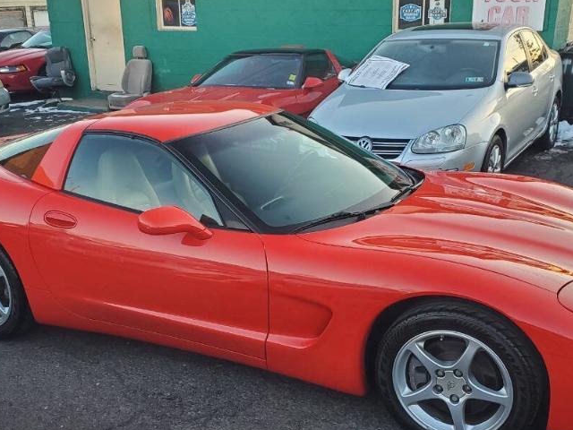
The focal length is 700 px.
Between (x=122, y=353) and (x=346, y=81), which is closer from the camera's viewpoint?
(x=122, y=353)

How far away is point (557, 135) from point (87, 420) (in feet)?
25.0

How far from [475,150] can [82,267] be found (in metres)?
3.69

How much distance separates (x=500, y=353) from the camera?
2710mm

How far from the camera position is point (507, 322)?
2.71 m

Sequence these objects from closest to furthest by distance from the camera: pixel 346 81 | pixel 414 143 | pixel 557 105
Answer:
1. pixel 414 143
2. pixel 346 81
3. pixel 557 105

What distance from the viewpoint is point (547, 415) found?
2.72 meters

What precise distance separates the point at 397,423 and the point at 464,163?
331 centimetres

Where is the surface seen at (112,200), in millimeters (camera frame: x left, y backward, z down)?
(894, -3631, -74)

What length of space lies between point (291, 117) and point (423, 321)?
1.79 m

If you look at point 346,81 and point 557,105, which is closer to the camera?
point 346,81

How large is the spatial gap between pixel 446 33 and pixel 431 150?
7.15 feet

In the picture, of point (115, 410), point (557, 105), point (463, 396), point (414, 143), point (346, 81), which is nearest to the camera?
point (463, 396)

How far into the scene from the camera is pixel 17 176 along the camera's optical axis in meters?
3.98

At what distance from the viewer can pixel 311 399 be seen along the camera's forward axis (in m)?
3.40

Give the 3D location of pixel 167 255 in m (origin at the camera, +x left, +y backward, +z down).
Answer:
(0.56, -3.34, 0.19)

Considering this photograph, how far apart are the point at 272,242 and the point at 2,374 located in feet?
5.78

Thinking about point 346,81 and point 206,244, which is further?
point 346,81

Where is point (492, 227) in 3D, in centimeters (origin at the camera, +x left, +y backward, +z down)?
(-95, -323, 6)

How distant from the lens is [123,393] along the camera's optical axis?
3539 mm

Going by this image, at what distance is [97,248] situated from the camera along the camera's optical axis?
11.6ft

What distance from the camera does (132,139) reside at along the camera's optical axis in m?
3.70

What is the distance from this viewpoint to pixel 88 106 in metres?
13.3
